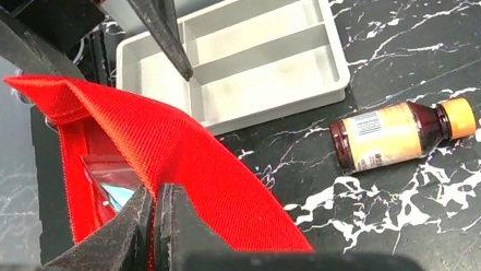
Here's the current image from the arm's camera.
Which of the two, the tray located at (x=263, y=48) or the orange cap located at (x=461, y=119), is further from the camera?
The tray.
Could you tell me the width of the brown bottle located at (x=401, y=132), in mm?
~41 millimeters.
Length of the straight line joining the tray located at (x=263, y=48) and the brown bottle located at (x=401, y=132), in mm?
~158 millimeters.
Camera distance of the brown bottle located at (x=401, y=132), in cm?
~31.5 centimeters.
